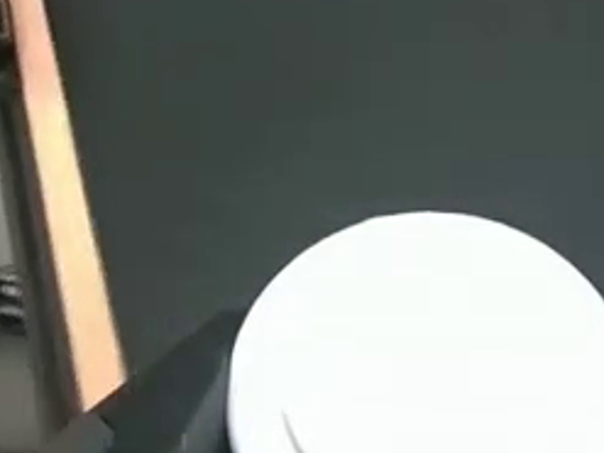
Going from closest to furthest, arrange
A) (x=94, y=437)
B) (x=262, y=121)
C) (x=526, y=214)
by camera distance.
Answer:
(x=94, y=437)
(x=526, y=214)
(x=262, y=121)

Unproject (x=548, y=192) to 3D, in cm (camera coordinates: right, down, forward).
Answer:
(9.4, -1.3, 29.7)

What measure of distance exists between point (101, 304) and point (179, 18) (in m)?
0.133

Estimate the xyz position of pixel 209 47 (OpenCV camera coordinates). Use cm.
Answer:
(-4.1, -8.0, 35.6)

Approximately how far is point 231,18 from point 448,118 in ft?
0.363

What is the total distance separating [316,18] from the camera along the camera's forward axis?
0.343 meters

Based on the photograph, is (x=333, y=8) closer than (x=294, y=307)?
No

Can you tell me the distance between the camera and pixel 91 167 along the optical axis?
36.0 centimetres

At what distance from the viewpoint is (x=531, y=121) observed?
1.001 ft

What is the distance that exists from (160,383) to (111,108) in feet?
0.979

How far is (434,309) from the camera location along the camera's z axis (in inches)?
3.49

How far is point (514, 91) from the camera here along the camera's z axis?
12.19 inches

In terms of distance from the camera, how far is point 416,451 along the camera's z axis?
0.080m

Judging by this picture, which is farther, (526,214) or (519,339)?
(526,214)

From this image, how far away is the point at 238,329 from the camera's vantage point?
0.327 ft

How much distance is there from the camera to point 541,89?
307mm

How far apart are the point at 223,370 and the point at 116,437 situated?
0.018m
